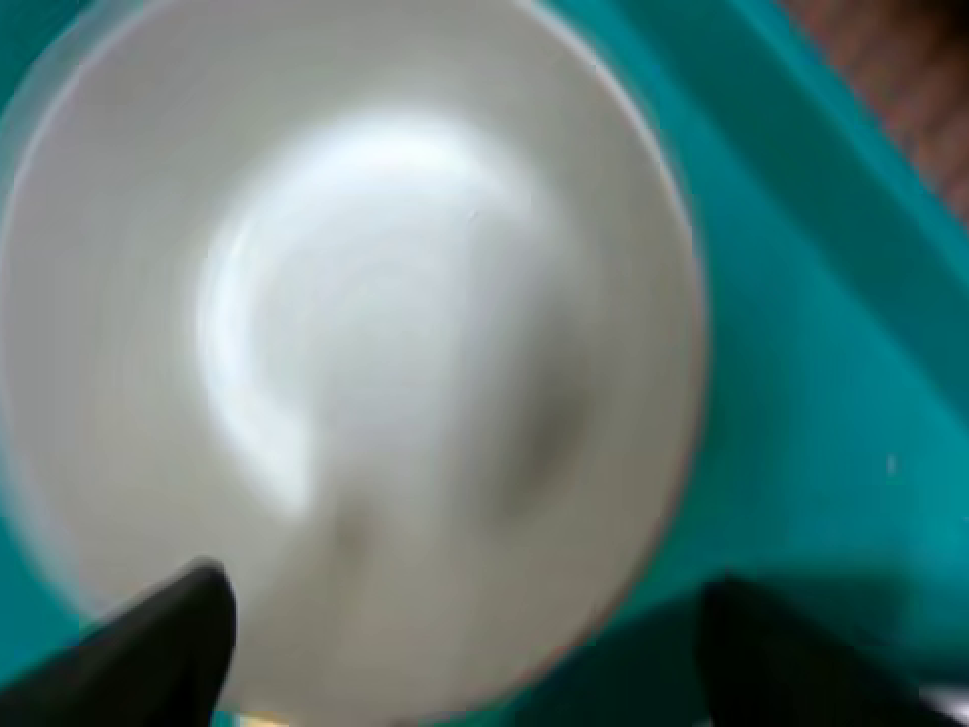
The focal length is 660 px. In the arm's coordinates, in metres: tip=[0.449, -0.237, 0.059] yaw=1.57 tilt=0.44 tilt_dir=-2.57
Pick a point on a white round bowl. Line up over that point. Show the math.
White round bowl: pixel (348, 344)
Where the gripper would land: (520, 498)
Error right in the image ≈ -0.040 m
Error up in the image ≈ 0.033 m
Image right, in the arm's axes = (cos(yaw), sin(yaw)) = (cos(1.57), sin(1.57)) = (0.001, 1.000)
Image up, in the arm's axes = (-sin(yaw), cos(yaw)) = (-1.000, 0.001)
Move = error right * image right + error up * image up = -0.040 * (0.001, 1.000) + 0.033 * (-1.000, 0.001) = (-0.033, -0.040) m
Goal = tip + move = (0.449, -0.237) + (-0.033, -0.040) = (0.416, -0.277) m
Distance to move = sqrt((-0.033)^2 + (-0.040)^2) = 0.052 m
Lined up before moving (within 0.02 m)? 0.052 >= 0.02, so no
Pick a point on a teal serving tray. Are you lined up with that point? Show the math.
Teal serving tray: pixel (830, 465)
Where the gripper would land: (520, 498)
Error right in the image ≈ 0.063 m
Error up in the image ≈ 0.010 m
Image right, in the arm's axes = (cos(yaw), sin(yaw)) = (cos(1.57), sin(1.57)) = (0.001, 1.000)
Image up, in the arm's axes = (-sin(yaw), cos(yaw)) = (-1.000, 0.001)
Move = error right * image right + error up * image up = 0.063 * (0.001, 1.000) + 0.010 * (-1.000, 0.001) = (-0.010, 0.063) m
Goal = tip + move = (0.449, -0.237) + (-0.010, 0.063) = (0.439, -0.174) m
Distance to move = sqrt((-0.010)^2 + 0.063^2) = 0.064 m
Lined up (within 0.02 m)? 0.064 >= 0.02, so no
